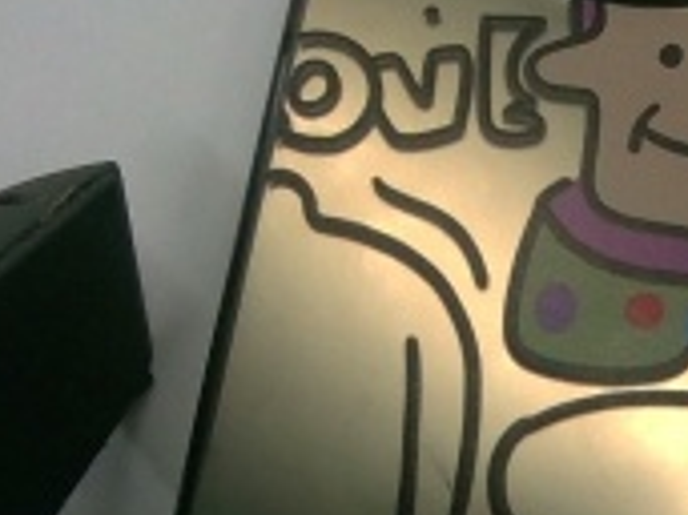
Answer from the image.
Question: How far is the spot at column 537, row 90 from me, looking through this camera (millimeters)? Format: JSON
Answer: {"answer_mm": 90}

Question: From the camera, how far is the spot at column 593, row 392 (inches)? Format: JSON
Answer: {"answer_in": 3.1}

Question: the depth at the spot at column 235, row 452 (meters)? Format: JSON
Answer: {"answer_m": 0.083}

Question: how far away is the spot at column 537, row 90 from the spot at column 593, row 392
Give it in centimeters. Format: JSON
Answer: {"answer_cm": 3.2}

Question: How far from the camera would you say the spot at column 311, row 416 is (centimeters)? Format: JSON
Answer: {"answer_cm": 8.3}

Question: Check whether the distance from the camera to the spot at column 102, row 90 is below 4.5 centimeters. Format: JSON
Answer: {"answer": false}

